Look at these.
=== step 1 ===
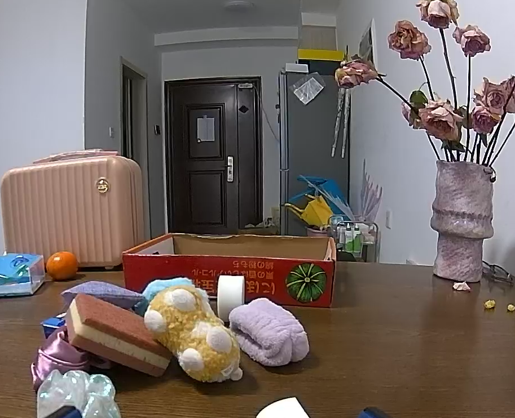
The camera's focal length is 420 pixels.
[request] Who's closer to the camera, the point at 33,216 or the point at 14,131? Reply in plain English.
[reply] Of the point at 33,216 and the point at 14,131, the shallower in depth is the point at 33,216.
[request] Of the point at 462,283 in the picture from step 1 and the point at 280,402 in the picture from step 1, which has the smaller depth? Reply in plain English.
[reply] When the point at 462,283 in the picture from step 1 and the point at 280,402 in the picture from step 1 are compared by distance to the camera, the closer is the point at 280,402 in the picture from step 1.
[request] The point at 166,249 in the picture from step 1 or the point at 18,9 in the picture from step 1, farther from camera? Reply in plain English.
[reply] Comparing the point at 18,9 in the picture from step 1 and the point at 166,249 in the picture from step 1, the more distant object is the point at 18,9 in the picture from step 1.
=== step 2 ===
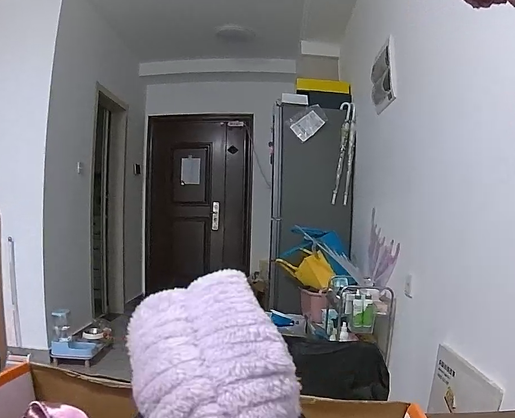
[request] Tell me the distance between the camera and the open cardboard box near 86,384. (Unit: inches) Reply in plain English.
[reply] The range from the camera to the open cardboard box near 86,384 is 11.8 inches.
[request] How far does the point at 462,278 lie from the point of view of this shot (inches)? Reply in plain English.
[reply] The camera sees the point at 462,278 at a depth of 45.5 inches.
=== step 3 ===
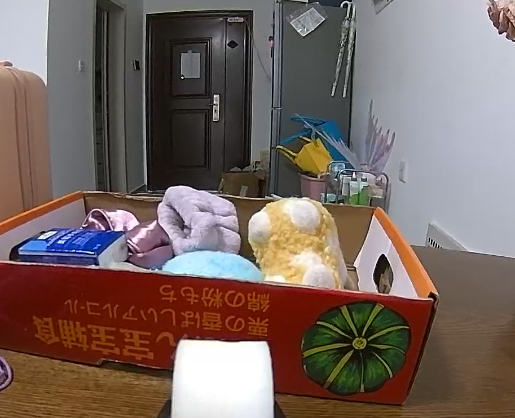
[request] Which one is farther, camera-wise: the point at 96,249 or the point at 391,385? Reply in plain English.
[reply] Comparing the point at 391,385 and the point at 96,249, the more distant object is the point at 96,249.
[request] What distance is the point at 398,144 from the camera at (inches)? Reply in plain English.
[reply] Relative to the camera, the point at 398,144 sits at a depth of 72.6 inches.
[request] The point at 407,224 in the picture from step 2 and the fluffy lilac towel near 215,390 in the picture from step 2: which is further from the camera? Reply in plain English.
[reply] Of the point at 407,224 in the picture from step 2 and the fluffy lilac towel near 215,390 in the picture from step 2, the one farther from the camera is the point at 407,224 in the picture from step 2.
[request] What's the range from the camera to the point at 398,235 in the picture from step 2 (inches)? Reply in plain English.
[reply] The scene depth at the point at 398,235 in the picture from step 2 is 72.6 inches.
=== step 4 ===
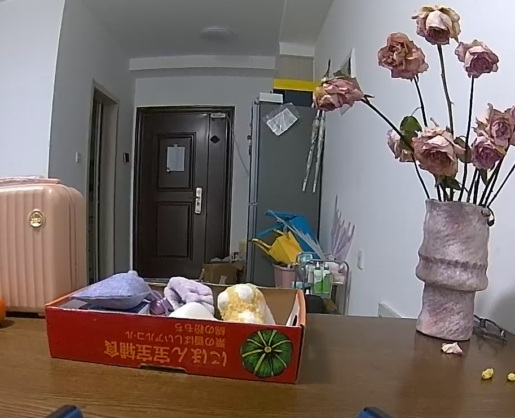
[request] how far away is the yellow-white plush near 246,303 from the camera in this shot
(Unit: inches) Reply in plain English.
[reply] Relative to the camera, the yellow-white plush near 246,303 sits at a depth of 20.5 inches.
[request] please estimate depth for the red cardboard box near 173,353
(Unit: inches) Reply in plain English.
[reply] The depth of the red cardboard box near 173,353 is 18.0 inches.
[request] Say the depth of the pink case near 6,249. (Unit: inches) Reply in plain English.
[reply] As far as I can tell, the pink case near 6,249 is 25.3 inches from the camera.
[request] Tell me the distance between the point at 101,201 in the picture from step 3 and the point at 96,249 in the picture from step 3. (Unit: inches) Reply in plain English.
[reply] The point at 101,201 in the picture from step 3 and the point at 96,249 in the picture from step 3 are 6.9 inches apart.
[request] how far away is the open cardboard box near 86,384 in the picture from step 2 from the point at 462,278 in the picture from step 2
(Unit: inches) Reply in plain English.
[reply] Between the point at 462,278 in the picture from step 2 and the open cardboard box near 86,384 in the picture from step 2, the distance is 45.2 inches.
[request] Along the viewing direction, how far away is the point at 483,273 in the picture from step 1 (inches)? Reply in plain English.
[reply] The distance from the camera to the point at 483,273 in the picture from step 1 is 32.7 inches.
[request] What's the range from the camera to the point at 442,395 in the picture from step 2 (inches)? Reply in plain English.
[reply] Along the camera's viewing axis, the point at 442,395 in the picture from step 2 is 43.9 inches out.
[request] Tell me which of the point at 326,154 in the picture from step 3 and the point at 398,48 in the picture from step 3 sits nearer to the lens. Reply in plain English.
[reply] Between the point at 326,154 in the picture from step 3 and the point at 398,48 in the picture from step 3, the lens is nearest to the point at 398,48 in the picture from step 3.
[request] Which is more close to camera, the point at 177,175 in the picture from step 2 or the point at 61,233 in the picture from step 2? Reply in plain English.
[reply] Between the point at 177,175 in the picture from step 2 and the point at 61,233 in the picture from step 2, the one that comes first in depth is the point at 61,233 in the picture from step 2.
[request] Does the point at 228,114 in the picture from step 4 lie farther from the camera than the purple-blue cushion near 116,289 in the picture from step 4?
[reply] yes
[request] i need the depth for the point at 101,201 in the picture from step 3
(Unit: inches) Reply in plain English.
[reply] The distance between the lens and the point at 101,201 in the picture from step 3 is 17.6 inches.
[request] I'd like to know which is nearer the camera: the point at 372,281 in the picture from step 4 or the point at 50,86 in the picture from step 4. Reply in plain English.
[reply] In the comparison between the point at 372,281 in the picture from step 4 and the point at 50,86 in the picture from step 4, the closer to the camera is the point at 372,281 in the picture from step 4.
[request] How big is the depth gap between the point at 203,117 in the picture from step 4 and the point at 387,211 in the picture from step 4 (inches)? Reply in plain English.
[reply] The camera's distance to the point at 203,117 in the picture from step 4 is greater than its distance to the point at 387,211 in the picture from step 4 by 129.4 inches.
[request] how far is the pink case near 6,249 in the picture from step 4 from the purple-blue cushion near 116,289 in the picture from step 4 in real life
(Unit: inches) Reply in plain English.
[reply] The purple-blue cushion near 116,289 in the picture from step 4 and the pink case near 6,249 in the picture from step 4 sit about 11.4 inches from each other.
